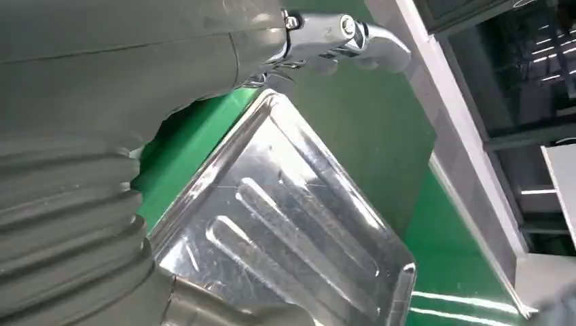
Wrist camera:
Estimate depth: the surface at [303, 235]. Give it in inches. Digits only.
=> 11.7
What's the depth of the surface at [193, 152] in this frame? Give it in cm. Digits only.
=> 20.2
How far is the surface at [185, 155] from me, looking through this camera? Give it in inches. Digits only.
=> 7.8
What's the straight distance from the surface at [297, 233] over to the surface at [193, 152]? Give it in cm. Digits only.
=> 14.1
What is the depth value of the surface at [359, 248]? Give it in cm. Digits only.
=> 34.2
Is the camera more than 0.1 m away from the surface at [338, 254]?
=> Yes
